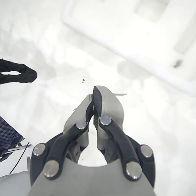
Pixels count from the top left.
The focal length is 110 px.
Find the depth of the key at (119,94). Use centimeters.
26.2 centimeters.
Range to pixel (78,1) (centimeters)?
21.6 centimeters.
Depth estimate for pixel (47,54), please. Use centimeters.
30.4 centimeters.
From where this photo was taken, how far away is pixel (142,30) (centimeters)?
19.9 centimeters.
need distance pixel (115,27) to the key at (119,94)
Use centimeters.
14.5 centimeters.
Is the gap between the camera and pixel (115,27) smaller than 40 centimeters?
Yes.
